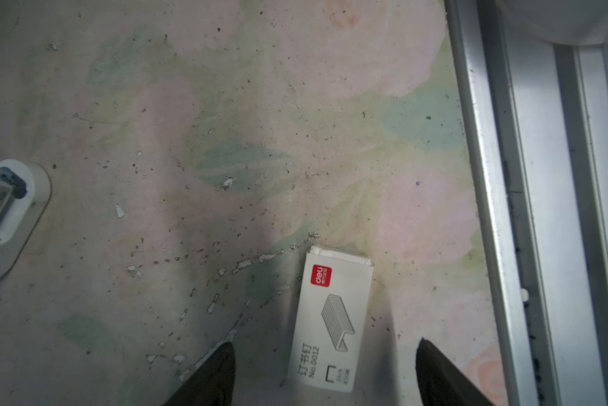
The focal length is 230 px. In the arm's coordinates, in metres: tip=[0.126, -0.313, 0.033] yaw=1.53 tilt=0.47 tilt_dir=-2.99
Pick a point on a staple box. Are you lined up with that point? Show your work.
Staple box: at (329, 321)
Going straight down, the gripper lands at: (324, 335)
Offset right in the image ≈ 0.003 m
Offset up in the image ≈ 0.006 m
Image right, in the arm's axes = (cos(yaw), sin(yaw)) = (cos(1.53), sin(1.53)) = (0.041, 0.999)
Image up, in the arm's axes = (-sin(yaw), cos(yaw)) = (-0.999, 0.041)
Move = offset right × image right + offset up × image up = 0.003 × (0.041, 0.999) + 0.006 × (-0.999, 0.041) = (-0.006, 0.003) m
New position = tip + move = (0.126, -0.313) + (-0.006, 0.003) = (0.120, -0.310) m
Distance to move = √((-0.006)² + 0.003²) = 0.007 m
Lined up (within 0.02 m)? 0.007 < 0.02, so yes
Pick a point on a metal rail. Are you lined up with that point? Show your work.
Metal rail: at (504, 206)
Going straight down, the gripper lands at: (324, 335)
Offset right in the image ≈ 0.087 m
Offset up in the image ≈ 0.055 m
Image right, in the arm's axes = (cos(yaw), sin(yaw)) = (cos(1.53), sin(1.53)) = (0.041, 0.999)
Image up, in the arm's axes = (-sin(yaw), cos(yaw)) = (-0.999, 0.041)
Move = offset right × image right + offset up × image up = 0.087 × (0.041, 0.999) + 0.055 × (-0.999, 0.041) = (-0.051, 0.089) m
New position = tip + move = (0.126, -0.313) + (-0.051, 0.089) = (0.075, -0.224) m
Distance to move = √((-0.051)² + 0.089²) = 0.103 m
Lined up (within 0.02 m)? 0.103 ≥ 0.02, so no
